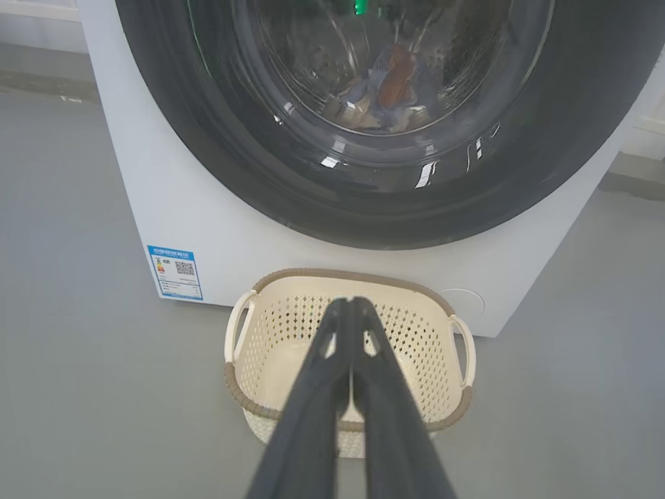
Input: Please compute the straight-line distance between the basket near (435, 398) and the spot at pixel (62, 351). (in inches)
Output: 20.6 in
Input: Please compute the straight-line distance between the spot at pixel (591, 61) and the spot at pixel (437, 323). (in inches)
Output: 13.9 in
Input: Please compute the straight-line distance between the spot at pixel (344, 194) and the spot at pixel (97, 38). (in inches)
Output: 11.3 in
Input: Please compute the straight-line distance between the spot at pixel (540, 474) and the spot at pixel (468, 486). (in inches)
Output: 4.2 in
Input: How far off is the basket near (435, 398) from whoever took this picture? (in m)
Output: 0.471 m
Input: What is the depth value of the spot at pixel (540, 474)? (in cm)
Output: 45.9 cm
